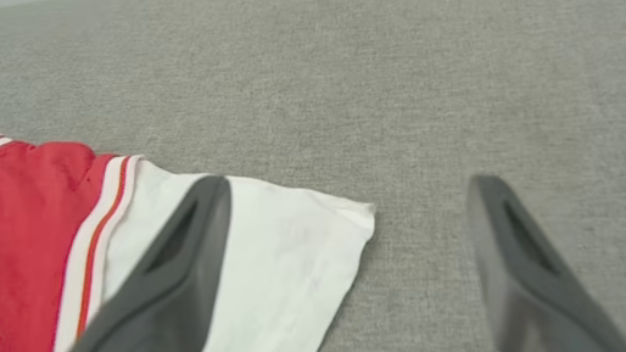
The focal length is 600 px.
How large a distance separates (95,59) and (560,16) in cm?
28.4

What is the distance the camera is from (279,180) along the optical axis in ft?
0.896

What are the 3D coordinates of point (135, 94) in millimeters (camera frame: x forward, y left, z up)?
(343, 101, 47)

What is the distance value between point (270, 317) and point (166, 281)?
0.474 ft

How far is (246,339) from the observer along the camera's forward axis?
8.65 inches

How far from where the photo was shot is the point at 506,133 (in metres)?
0.268

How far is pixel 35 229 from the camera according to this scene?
27.0cm

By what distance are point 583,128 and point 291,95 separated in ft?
0.476

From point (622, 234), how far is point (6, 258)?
0.256 meters

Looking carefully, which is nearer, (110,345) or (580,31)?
(110,345)

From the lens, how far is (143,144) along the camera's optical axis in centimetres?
31.0

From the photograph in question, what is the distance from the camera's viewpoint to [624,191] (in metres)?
0.236

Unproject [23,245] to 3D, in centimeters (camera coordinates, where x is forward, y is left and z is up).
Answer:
(26.7, 12.7, -3.0)

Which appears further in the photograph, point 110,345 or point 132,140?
point 132,140

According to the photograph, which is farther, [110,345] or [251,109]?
[251,109]

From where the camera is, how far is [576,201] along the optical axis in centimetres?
23.7

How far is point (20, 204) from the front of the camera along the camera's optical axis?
284 millimetres

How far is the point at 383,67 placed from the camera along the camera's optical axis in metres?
0.318

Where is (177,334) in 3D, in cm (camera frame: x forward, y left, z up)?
(8.3, 1.9, -2.2)

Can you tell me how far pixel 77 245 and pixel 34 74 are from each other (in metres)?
0.175

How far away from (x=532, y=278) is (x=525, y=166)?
7.01 inches
